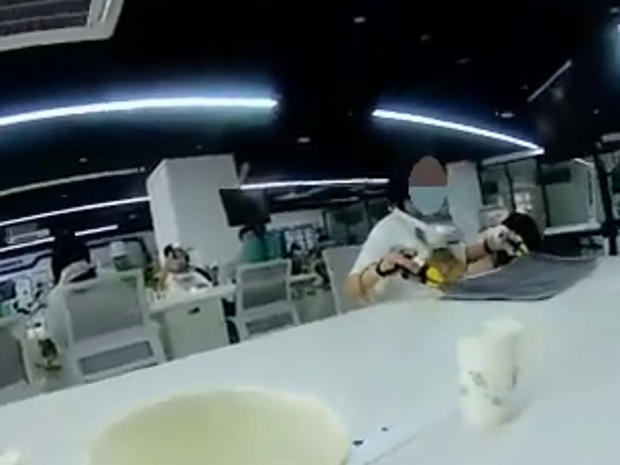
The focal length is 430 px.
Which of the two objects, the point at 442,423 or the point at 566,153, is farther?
the point at 566,153

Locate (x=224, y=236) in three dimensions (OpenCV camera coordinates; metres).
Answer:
(-1.209, 0.048, 6.049)

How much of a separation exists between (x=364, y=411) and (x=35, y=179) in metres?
5.605

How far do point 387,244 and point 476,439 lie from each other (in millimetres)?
1258

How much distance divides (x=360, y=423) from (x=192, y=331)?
2395 mm

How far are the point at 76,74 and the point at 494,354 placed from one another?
3.711 meters

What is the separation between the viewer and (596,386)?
359 mm

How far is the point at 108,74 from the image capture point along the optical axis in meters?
3.253

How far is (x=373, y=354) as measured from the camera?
2.135 ft

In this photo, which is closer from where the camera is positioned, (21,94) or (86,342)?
(86,342)

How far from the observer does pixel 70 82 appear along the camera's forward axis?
3128 millimetres

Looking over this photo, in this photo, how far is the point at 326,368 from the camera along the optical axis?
1.995 feet

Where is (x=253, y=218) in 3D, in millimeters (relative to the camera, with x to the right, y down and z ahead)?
(-546, -141, 4153)

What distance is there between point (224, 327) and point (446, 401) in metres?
2.501

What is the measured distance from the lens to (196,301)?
104.77 inches

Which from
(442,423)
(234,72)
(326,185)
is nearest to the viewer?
(442,423)

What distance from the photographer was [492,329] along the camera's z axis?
0.367m

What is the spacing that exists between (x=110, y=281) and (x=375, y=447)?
6.402ft

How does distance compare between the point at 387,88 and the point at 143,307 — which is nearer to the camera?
the point at 143,307

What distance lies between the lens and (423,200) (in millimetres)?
1555

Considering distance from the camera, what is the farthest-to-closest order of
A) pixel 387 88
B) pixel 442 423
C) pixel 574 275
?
pixel 387 88
pixel 574 275
pixel 442 423

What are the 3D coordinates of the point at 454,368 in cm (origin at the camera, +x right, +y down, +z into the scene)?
(19.1, 16.4, 51.2)

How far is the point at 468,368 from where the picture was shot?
34.6 cm
